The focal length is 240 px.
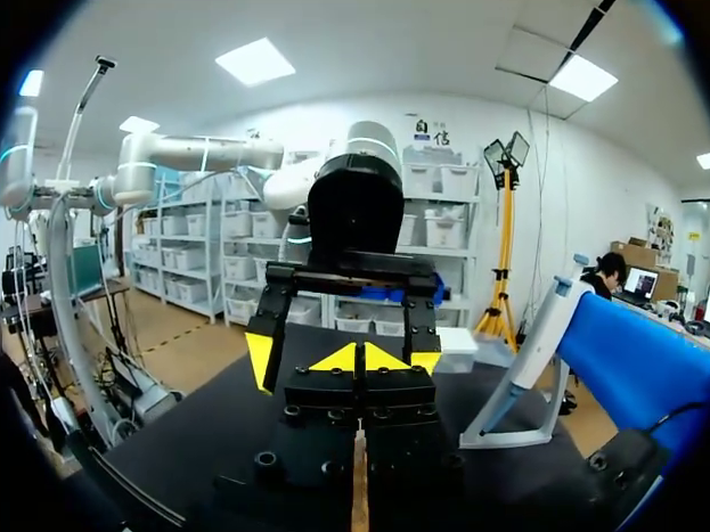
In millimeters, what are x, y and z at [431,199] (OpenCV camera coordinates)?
(612, -529, 1815)

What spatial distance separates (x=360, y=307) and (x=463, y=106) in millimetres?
2360

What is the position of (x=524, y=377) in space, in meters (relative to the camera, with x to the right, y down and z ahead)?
(0.170, 0.115, 0.179)

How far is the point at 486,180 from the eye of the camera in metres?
1.983

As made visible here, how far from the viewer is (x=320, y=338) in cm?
66.4

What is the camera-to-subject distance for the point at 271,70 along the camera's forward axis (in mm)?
1635

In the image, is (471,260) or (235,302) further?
(235,302)

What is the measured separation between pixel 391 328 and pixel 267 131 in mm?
2629

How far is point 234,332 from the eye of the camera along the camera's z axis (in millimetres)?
2184

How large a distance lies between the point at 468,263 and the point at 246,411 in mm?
2112

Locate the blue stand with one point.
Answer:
[642,374]

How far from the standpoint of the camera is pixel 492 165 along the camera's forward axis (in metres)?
1.710

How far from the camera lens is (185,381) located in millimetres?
1270

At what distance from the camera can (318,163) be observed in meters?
0.324

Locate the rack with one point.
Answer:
[539, 374]

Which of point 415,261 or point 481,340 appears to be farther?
point 481,340

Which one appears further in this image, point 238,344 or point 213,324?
point 213,324

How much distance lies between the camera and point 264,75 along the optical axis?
5.636 feet

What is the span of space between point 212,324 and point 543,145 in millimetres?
4178
